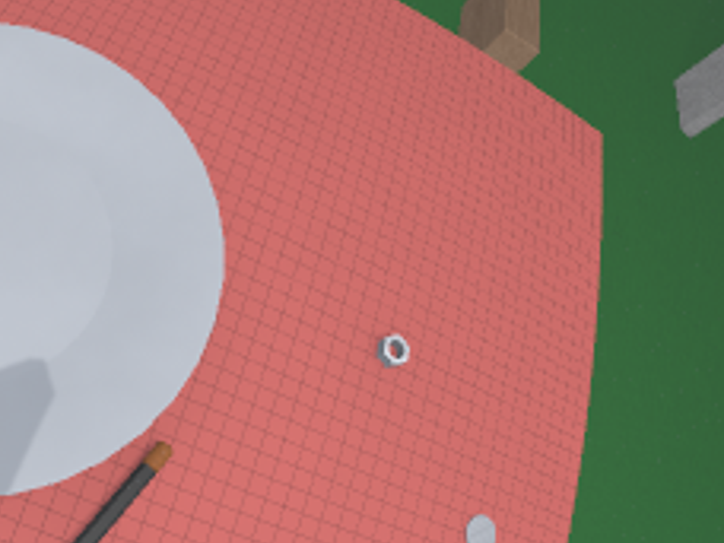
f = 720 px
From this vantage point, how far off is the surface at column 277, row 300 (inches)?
15.4 inches
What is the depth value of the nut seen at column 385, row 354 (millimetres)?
403 millimetres
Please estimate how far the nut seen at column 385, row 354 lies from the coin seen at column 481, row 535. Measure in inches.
4.8 inches
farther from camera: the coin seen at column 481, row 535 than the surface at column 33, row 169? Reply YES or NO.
YES
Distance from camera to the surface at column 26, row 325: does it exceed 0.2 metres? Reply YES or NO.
YES
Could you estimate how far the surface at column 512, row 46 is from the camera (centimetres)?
175.4 centimetres
